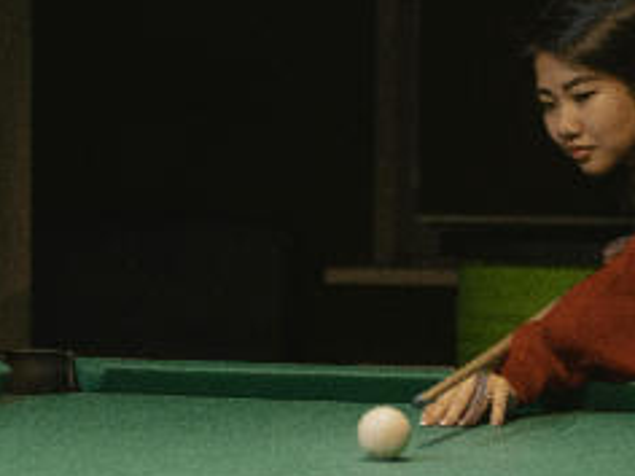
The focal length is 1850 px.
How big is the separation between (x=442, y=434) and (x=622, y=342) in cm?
33

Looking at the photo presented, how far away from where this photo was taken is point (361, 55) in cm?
527

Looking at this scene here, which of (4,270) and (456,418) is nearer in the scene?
(456,418)

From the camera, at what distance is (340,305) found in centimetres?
535

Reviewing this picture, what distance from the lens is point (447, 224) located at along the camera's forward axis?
5.27 meters

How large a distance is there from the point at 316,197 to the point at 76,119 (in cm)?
75

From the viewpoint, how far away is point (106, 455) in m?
2.02

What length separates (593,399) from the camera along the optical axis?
2.44 metres

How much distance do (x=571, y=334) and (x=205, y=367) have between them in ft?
1.70

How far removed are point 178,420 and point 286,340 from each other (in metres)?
2.72

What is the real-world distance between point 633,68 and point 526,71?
2.25 metres

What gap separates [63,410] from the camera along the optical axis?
241 cm

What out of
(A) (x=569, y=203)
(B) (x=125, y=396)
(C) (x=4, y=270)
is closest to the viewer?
(B) (x=125, y=396)

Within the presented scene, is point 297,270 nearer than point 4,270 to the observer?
No

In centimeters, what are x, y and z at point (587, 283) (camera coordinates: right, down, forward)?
(37, 6, 252)

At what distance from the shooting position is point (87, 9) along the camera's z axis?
539 cm

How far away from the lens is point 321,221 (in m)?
5.35

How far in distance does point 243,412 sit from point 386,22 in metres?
3.02

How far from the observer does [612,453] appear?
2.07 metres

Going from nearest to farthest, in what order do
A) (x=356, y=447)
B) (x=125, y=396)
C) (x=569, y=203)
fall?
(x=356, y=447) < (x=125, y=396) < (x=569, y=203)

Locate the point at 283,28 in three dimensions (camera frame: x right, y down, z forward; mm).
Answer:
(-97, -603, 5302)

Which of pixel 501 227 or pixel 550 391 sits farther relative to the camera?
pixel 501 227

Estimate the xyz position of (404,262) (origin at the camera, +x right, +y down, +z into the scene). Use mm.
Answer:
(251, 70, 5333)
